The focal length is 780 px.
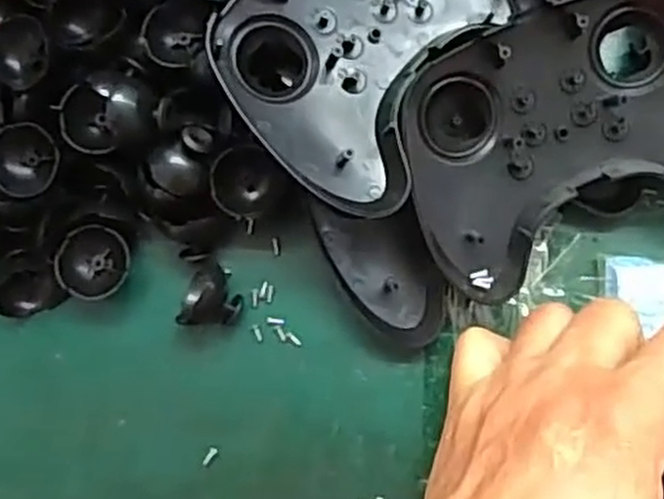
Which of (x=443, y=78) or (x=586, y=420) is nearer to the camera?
(x=586, y=420)

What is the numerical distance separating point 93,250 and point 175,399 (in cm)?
6.5

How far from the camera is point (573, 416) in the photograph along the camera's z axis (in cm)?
22.8

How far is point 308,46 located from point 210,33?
39 mm

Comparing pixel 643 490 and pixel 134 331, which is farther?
pixel 134 331

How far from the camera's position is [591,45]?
0.923ft

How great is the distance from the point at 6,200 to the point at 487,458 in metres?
0.192

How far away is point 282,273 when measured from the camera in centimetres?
31.0

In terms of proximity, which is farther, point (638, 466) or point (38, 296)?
point (38, 296)

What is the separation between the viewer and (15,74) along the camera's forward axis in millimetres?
288

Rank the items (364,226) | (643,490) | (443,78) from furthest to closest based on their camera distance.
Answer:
(364,226) > (443,78) > (643,490)

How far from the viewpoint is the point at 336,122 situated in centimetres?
27.6

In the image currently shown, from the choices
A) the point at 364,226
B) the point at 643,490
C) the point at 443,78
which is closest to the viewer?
the point at 643,490

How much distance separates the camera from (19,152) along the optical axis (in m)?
0.292

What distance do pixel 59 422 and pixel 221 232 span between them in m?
0.097

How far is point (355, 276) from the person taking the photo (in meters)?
0.299

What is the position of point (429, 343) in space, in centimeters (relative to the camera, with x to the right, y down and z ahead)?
(3.7, 3.6, 30.1)

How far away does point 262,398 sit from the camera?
304 millimetres

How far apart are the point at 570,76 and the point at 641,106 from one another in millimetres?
29

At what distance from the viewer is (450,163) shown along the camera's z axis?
0.932 feet

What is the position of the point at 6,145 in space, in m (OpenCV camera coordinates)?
(-0.121, -0.039, 0.291)

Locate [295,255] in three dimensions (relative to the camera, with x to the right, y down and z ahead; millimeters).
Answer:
(-14, 2, 310)

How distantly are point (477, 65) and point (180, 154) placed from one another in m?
0.115
